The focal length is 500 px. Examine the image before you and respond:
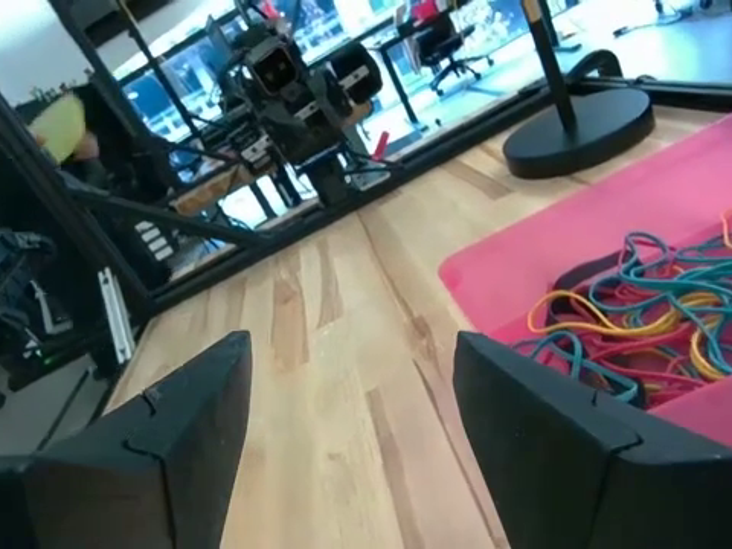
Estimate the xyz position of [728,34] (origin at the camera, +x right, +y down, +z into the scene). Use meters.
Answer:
(2.054, -1.372, 3.034)

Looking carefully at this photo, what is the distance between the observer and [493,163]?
2.197 feet

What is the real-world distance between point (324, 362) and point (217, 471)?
37.8cm

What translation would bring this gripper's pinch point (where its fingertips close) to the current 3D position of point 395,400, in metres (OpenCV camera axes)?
(0.022, 0.074, 0.259)

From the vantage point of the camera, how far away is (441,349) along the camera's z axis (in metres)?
0.393

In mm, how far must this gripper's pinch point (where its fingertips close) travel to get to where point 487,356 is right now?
28

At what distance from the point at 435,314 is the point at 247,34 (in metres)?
0.388

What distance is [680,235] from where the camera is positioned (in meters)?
0.377

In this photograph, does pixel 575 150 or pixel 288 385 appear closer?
pixel 288 385

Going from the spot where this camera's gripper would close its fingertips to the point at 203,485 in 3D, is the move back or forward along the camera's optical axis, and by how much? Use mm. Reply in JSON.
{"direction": "back", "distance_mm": 38}

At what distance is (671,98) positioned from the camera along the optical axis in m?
0.565

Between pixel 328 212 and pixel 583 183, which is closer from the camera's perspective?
pixel 583 183

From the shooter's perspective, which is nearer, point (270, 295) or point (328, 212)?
point (270, 295)

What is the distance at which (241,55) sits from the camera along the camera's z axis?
53.9cm

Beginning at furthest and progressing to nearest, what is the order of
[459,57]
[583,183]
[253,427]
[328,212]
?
[459,57] > [328,212] > [583,183] > [253,427]

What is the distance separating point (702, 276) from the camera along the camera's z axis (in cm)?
30.8

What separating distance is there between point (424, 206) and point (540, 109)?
0.254 metres

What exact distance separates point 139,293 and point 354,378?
0.496 meters

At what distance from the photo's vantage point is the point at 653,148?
51.2cm

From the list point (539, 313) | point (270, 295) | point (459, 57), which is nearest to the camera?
point (539, 313)

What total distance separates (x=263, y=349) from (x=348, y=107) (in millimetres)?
282

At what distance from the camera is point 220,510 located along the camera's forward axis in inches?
3.23

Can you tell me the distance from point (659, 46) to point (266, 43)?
370.4 centimetres

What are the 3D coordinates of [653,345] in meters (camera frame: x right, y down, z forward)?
(0.155, 0.039, 0.285)

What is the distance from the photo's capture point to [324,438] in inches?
14.43

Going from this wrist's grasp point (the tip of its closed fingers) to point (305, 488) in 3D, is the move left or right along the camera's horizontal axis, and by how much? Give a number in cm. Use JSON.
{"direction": "left", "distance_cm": 4.0}

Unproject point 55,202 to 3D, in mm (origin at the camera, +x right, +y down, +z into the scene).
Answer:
(-450, -105, 674)
